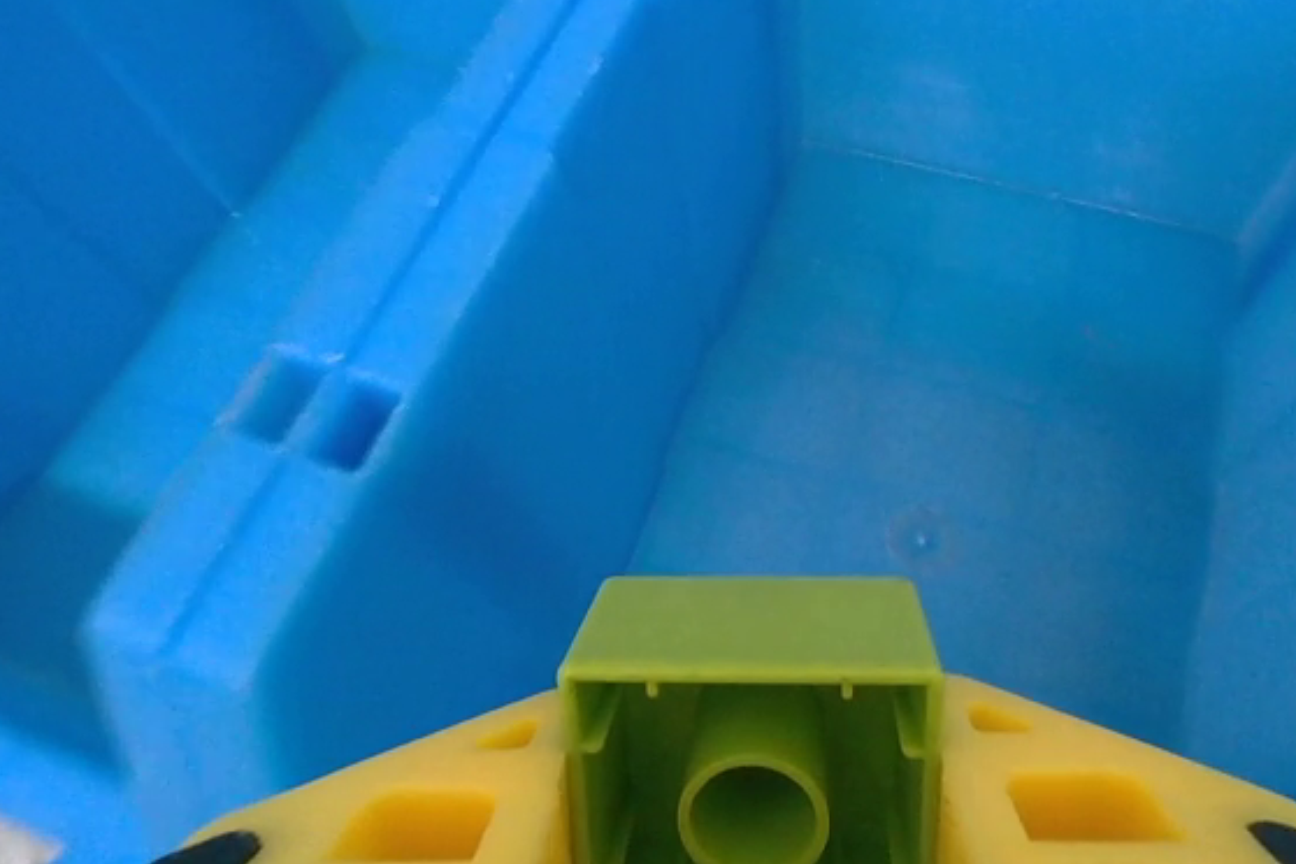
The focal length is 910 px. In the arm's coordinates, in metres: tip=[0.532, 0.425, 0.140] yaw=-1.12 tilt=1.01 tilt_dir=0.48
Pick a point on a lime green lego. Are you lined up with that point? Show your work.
Lime green lego: pixel (756, 646)
Going straight down, the gripper lands at: (749, 729)
Offset right in the image ≈ 0.002 m
Offset up in the image ≈ 0.004 m
Image right, in the arm's axes = (cos(yaw), sin(yaw)) = (cos(-1.12), sin(-1.12)) = (0.436, -0.900)
Image up, in the arm's axes = (-sin(yaw), cos(yaw)) = (0.900, 0.436)
Move = offset right · image right + offset up · image up = 0.002 · (0.436, -0.900) + 0.004 · (0.900, 0.436) = (0.004, 0.000) m
Goal = tip + move = (0.532, 0.425) + (0.004, 0.000) = (0.536, 0.425) m
Distance to move = √(0.004² + 0.000²) = 0.004 m
Lined up (within 0.02 m)? 0.004 < 0.02, so yes
